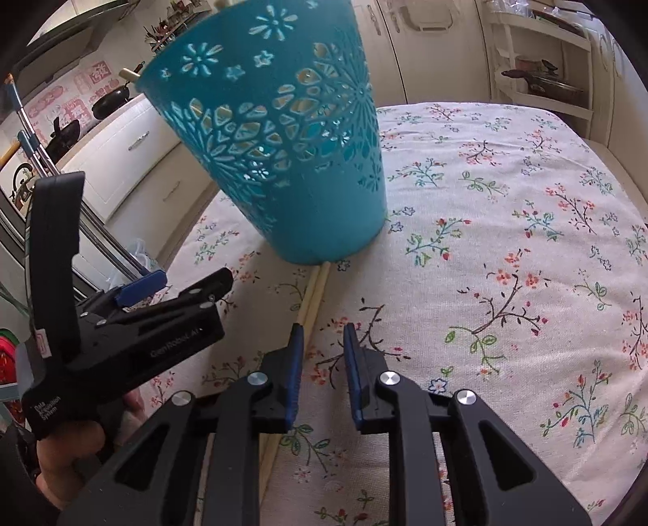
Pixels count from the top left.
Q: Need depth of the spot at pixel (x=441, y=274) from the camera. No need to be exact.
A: 14 centimetres
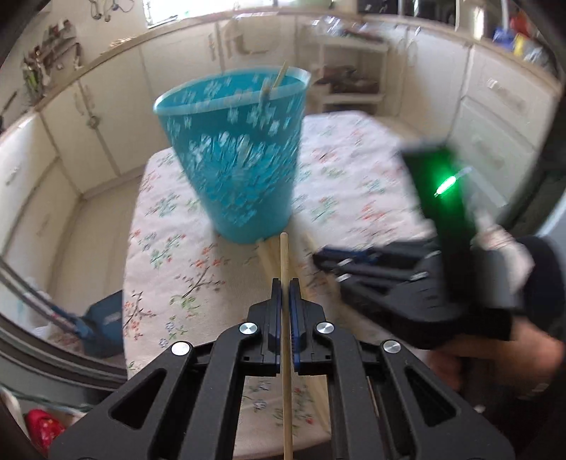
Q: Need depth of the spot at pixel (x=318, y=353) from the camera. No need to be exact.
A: 7 centimetres
